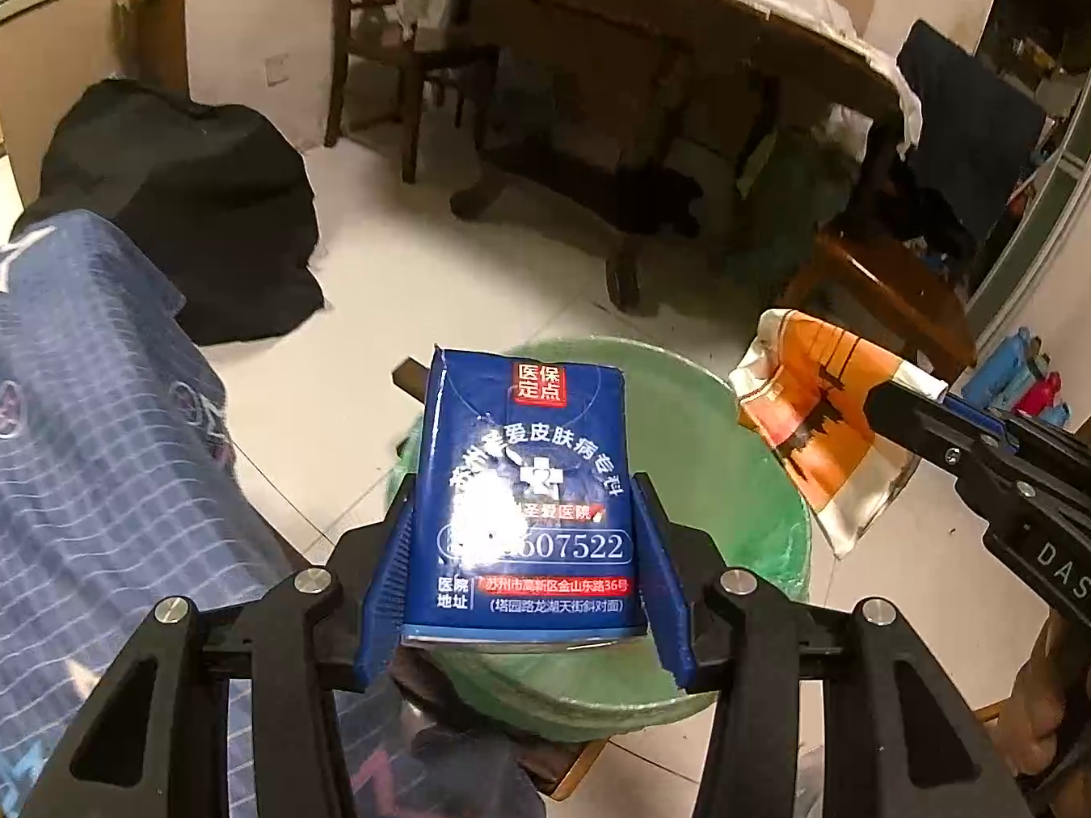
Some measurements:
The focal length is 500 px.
When you look at this picture and think about how far things are from the camera, which would you say is nearer, the green-lined trash bin at (x=718, y=479) or the black cloth at (x=206, y=187)?
Answer:
green-lined trash bin
In the real world, how wide is the packet at (x=520, y=531), in centimetres? Number only.
Answer:
4.8
From the packet at (x=520, y=531), how far is the green-lined trash bin at (x=718, y=479), in centimetres? Number only.
Answer:
28.0
Range to the packet at (x=520, y=531), in centimetres? Number only.
Answer:
10.0
